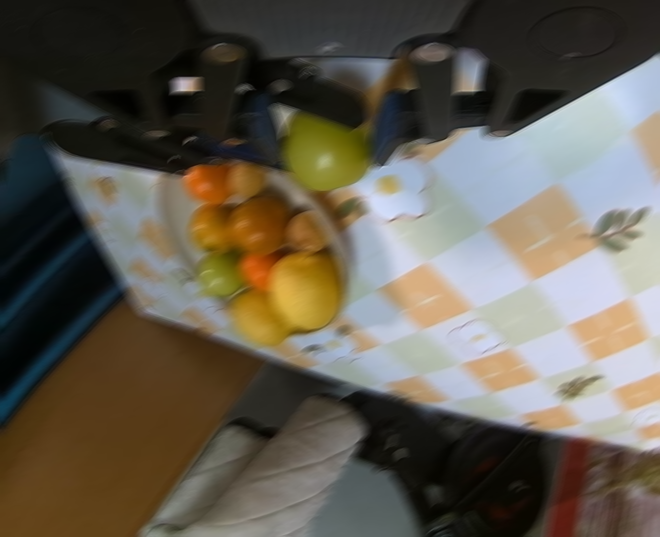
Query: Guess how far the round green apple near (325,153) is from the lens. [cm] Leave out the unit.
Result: 15.6
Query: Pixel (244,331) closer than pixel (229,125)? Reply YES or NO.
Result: NO
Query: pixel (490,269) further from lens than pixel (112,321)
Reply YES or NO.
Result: NO
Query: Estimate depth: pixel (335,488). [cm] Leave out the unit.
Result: 107.3
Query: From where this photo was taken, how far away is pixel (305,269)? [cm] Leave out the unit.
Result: 25.0
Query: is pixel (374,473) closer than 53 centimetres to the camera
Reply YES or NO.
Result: NO
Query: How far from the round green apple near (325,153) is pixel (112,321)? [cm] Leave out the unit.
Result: 65.5
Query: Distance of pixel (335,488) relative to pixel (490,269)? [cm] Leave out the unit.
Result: 114.8
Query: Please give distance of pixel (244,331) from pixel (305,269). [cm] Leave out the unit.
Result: 10.5
